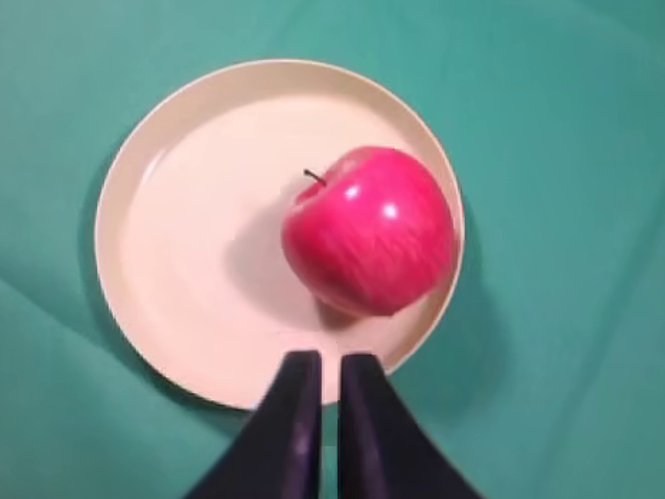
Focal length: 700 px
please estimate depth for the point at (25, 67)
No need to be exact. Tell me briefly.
The point at (25, 67) has a depth from the camera of 39 centimeters.
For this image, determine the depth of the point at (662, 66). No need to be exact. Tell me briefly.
The camera sees the point at (662, 66) at a depth of 40 centimeters.
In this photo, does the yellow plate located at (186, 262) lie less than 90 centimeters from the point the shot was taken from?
Yes.
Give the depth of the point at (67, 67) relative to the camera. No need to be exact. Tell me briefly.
The point at (67, 67) has a depth from the camera of 40 centimeters.
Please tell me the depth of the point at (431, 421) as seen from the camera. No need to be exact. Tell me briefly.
Relative to the camera, the point at (431, 421) sits at a depth of 35 centimeters.
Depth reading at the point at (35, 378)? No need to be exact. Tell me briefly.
In this image, the depth of the point at (35, 378) is roughly 36 centimeters.
